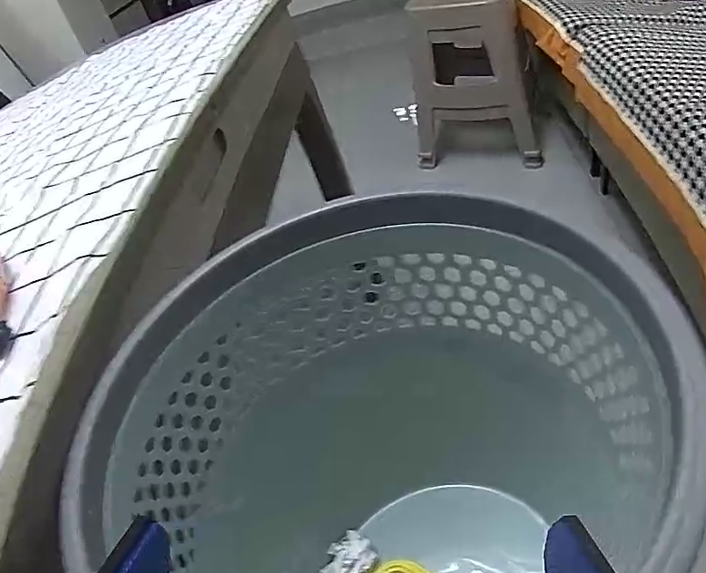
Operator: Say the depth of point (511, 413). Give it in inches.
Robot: 13.3 inches.
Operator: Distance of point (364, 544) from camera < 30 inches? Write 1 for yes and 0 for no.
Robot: 1
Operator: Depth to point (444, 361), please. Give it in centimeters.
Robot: 34.1 centimeters.
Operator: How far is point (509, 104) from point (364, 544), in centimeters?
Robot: 138.1 centimeters.
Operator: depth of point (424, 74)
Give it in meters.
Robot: 1.519 meters.
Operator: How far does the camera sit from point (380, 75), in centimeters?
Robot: 236.3 centimeters.
